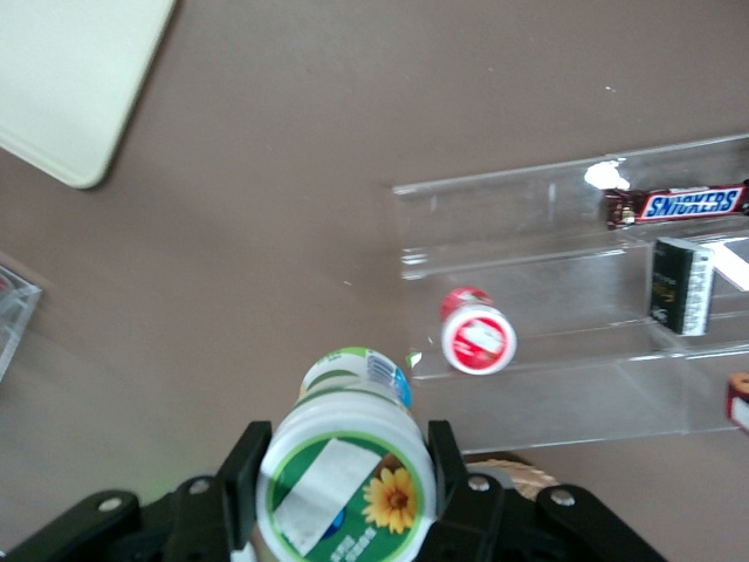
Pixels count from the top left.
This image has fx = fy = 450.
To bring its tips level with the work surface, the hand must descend 37.6 centimetres.
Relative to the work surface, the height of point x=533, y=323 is 8.4 centimetres.
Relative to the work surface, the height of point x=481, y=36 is 0.0 centimetres.
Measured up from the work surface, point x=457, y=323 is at 17.3 centimetres.
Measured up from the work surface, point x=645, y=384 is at 14.7 centimetres.
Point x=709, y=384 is 14.8 centimetres above the work surface.
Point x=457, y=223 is 0.0 centimetres above the work surface.
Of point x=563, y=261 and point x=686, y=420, point x=686, y=420 is higher.
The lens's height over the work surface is 51.3 centimetres.
